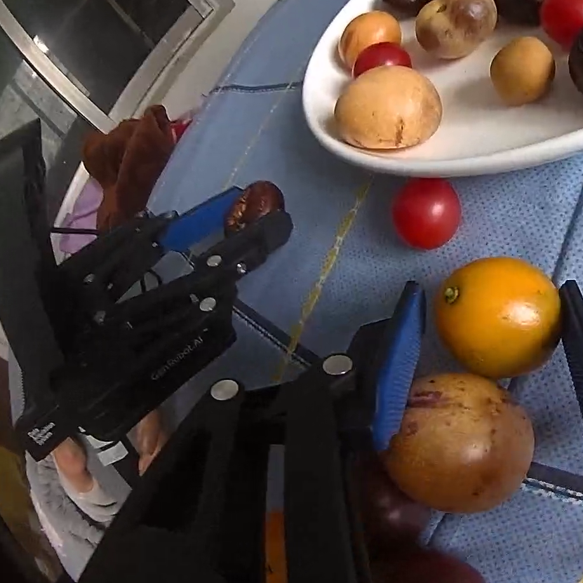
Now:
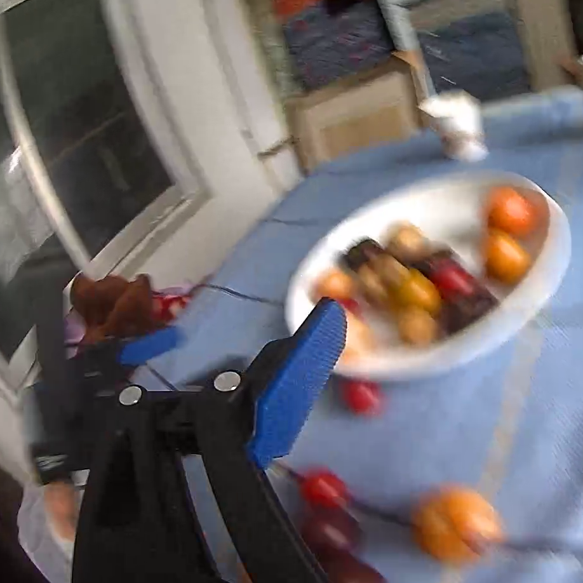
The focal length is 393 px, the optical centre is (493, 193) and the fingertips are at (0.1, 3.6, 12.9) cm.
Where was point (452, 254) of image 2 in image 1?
out of view
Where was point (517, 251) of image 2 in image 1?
out of view
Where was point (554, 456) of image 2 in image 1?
out of view
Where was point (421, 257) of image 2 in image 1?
out of view
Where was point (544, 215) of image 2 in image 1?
out of view
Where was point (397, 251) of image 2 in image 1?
out of view
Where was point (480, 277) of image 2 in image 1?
out of view
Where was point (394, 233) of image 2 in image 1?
out of view
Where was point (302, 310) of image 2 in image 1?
[324, 77]
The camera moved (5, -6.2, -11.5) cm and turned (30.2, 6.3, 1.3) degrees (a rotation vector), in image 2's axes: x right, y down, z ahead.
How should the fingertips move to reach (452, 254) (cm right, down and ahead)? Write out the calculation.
Match in image 1: out of view, so can't triangulate
Estimated depth ≈ 33.4 cm
Right of the camera = (x - centre x) * depth / focal length = (452 - 493) * 33.4 / 393 = -3.5 cm
Down from the camera = (y - centre y) * depth / focal length = (254 - 193) * 33.4 / 393 = 5.2 cm
From the fingertips = (right, down, depth) - fingertips = (-3.5, 5.2, 33.4) - (0.1, 3.6, 12.9) = (-3.6, 1.6, 20.5) cm
If I closed now, would that point be between the fingertips? no
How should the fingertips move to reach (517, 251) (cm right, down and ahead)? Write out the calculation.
Match in image 1: out of view, so can't triangulate
Estimated depth ≈ 29.1 cm
Right of the camera = (x - centre x) * depth / focal length = (517 - 493) * 29.1 / 393 = 1.8 cm
Down from the camera = (y - centre y) * depth / focal length = (251 - 193) * 29.1 / 393 = 4.3 cm
From the fingertips = (right, down, depth) - fingertips = (1.8, 4.3, 29.1) - (0.1, 3.6, 12.9) = (1.7, 0.7, 16.2) cm
If I closed now, would that point be between the fingertips? no
